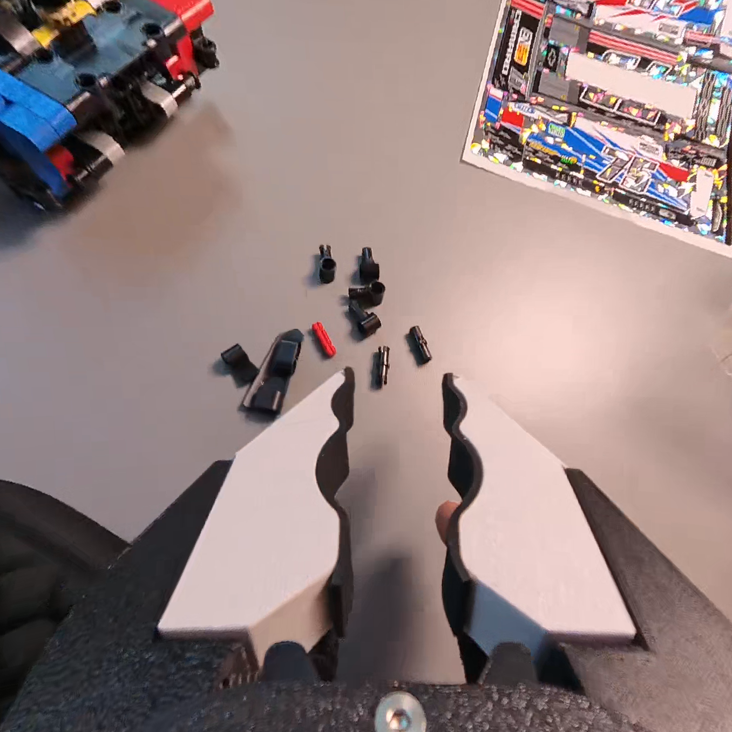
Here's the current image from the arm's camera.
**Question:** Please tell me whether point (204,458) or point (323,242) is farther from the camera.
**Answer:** point (323,242)

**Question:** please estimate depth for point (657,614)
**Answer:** 57 millimeters

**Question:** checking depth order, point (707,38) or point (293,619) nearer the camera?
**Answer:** point (293,619)

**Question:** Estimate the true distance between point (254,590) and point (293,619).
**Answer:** 8 millimeters

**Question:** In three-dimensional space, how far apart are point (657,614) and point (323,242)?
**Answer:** 186 millimeters

